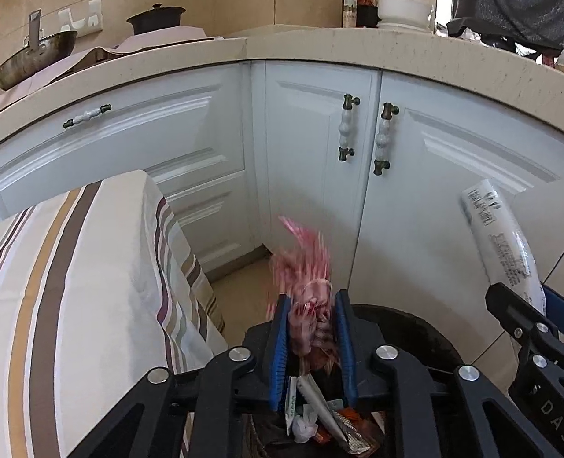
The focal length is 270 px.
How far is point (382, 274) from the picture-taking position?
511 mm

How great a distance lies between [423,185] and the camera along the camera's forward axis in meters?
0.360

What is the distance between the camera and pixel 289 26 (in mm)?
644

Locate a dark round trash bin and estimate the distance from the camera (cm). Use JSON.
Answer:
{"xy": [418, 335], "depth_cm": 31.5}

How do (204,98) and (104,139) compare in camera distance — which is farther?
(204,98)

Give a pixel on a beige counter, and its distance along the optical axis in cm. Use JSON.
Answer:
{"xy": [352, 49], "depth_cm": 33.3}

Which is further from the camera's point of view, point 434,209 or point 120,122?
point 120,122

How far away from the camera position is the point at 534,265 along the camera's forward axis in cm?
10.3

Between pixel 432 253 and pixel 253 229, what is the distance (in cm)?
63.7

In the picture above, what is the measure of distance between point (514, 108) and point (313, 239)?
0.287 metres

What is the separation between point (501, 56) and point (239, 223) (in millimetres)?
815

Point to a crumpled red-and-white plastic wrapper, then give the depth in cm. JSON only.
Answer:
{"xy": [308, 291], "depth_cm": 11.5}

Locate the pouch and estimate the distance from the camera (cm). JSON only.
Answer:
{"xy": [502, 239], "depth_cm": 11.9}

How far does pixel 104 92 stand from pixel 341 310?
62.4cm

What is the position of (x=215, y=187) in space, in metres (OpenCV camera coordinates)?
(-0.192, -0.118, 0.755)

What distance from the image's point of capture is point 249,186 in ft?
2.699

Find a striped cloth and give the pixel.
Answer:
(66,291)

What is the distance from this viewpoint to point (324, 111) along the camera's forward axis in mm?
470

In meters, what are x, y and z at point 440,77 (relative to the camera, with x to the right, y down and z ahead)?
(0.183, -0.186, 0.245)

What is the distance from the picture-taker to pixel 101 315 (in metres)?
0.150

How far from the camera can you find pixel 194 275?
0.491 m
